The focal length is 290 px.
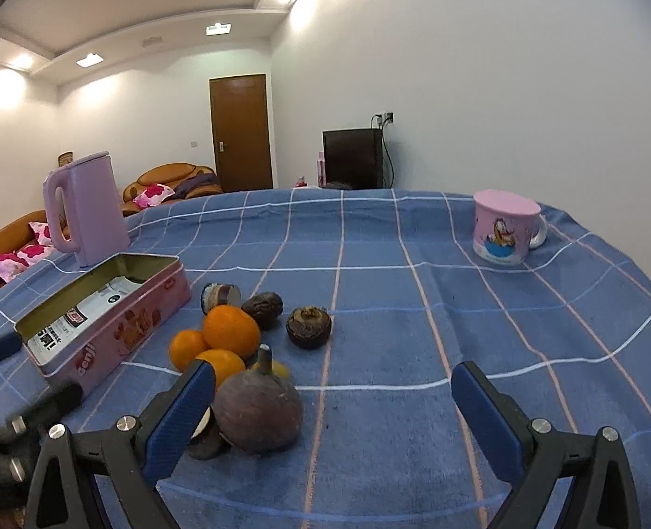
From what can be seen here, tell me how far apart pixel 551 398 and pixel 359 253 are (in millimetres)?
293

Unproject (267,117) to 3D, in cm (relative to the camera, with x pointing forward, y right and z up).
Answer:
(404.0, -92.0, 232.4)

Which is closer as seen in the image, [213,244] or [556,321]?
[556,321]

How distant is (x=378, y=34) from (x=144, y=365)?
2037mm

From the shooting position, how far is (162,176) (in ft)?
11.024

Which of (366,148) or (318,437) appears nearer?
(318,437)

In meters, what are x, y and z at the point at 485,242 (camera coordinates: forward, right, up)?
(0.351, 0.218, 0.032)

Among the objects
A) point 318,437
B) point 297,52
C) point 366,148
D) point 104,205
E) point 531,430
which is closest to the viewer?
point 531,430

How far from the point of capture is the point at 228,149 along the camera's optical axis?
3.977 meters

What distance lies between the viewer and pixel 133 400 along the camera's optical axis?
6.47 inches

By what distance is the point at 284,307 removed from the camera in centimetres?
28.0

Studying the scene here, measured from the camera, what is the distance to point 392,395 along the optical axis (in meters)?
0.170

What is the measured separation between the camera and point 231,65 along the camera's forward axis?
11.341 feet

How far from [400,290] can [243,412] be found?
209 mm

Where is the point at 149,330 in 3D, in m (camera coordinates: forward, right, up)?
(0.241, -0.175, -0.063)

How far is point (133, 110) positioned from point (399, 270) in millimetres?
4619

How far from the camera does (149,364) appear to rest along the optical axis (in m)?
0.202

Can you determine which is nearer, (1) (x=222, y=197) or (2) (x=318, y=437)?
(2) (x=318, y=437)

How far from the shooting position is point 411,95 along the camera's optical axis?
1.344 meters

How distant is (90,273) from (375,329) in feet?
1.183

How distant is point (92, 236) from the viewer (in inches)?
16.77

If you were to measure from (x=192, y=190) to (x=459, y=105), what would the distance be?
3114mm

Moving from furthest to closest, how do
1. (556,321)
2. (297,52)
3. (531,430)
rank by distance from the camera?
(297,52) → (556,321) → (531,430)
